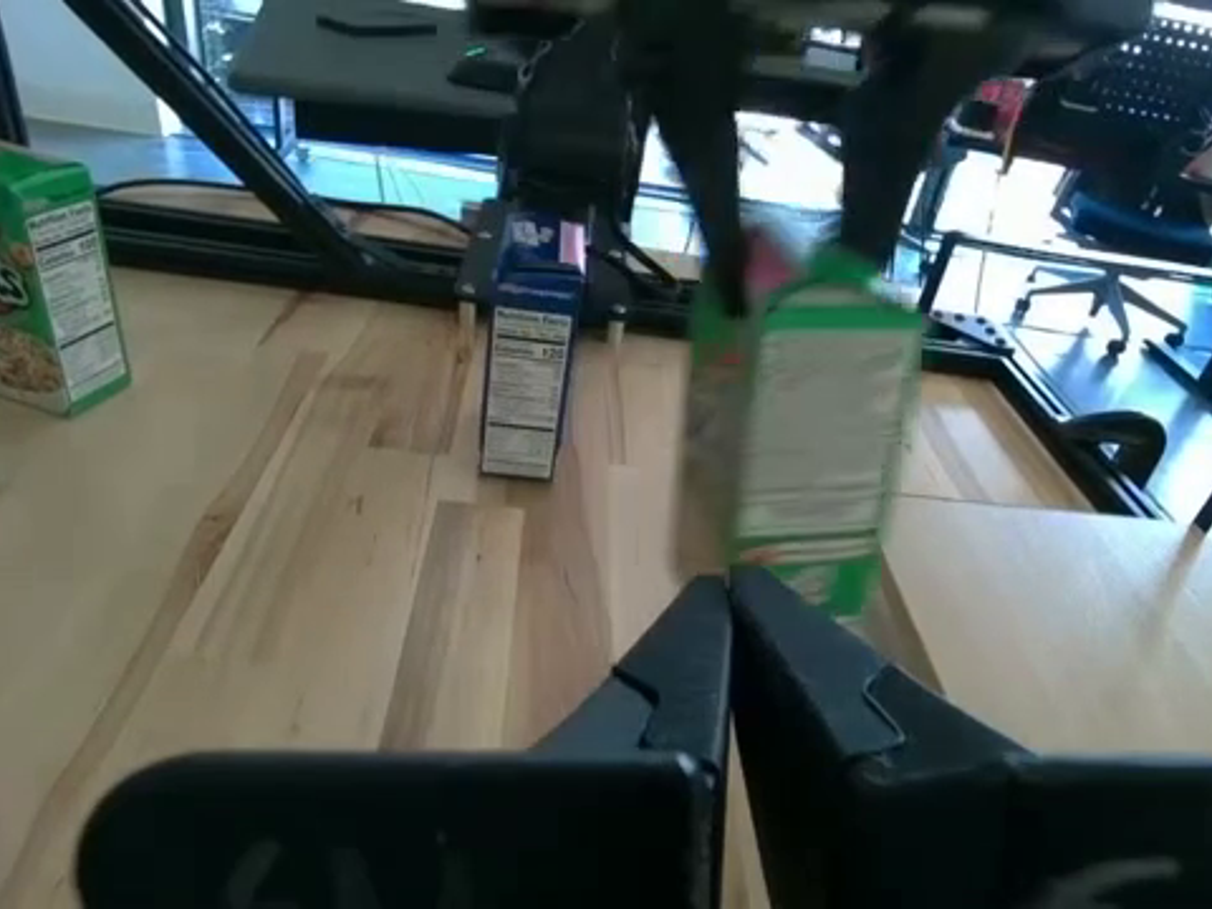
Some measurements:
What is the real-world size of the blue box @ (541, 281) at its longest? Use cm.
13.6 centimeters
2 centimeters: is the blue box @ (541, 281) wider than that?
yes
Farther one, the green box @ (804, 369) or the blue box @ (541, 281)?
the blue box
